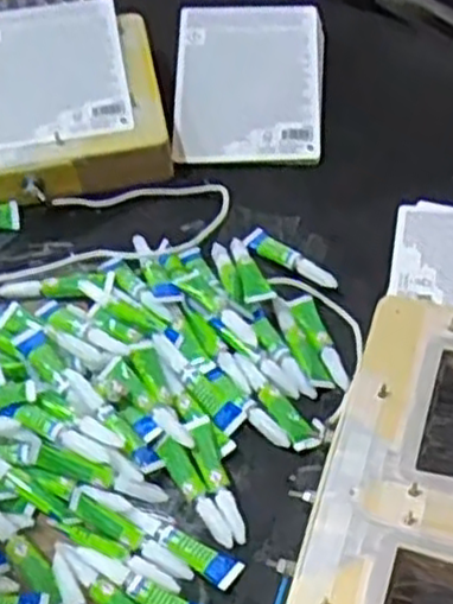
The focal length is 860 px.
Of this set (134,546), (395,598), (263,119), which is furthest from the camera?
(263,119)

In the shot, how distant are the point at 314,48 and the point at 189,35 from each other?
0.11 metres

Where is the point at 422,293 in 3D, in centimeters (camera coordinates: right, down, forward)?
(13.5, -0.5, 59.2)

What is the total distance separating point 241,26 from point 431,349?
371mm

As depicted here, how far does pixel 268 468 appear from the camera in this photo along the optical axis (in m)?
0.52

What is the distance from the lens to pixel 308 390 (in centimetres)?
54.4

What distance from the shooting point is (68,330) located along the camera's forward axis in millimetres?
569

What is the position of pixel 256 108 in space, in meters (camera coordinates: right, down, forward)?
(0.025, -0.152, 0.716)

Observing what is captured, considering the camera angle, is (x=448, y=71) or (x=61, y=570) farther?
(x=448, y=71)

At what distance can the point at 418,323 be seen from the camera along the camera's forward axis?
1.745 feet

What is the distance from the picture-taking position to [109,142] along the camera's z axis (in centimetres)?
66.6

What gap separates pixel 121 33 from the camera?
74.6 cm

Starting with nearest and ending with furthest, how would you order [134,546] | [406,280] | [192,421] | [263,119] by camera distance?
[134,546] → [192,421] → [406,280] → [263,119]

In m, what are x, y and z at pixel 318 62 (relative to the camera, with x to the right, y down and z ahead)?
(0.076, -0.193, 0.734)

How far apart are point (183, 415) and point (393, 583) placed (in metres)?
0.17

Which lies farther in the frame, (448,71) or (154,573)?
(448,71)

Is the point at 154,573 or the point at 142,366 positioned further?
the point at 142,366

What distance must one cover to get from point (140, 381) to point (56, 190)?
201 millimetres

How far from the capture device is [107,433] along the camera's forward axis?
1.658 feet

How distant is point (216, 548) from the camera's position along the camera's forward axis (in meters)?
0.48

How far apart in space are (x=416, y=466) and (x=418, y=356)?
0.08 m

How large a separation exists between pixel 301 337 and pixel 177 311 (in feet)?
0.28

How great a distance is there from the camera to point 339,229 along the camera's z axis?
25.26 inches
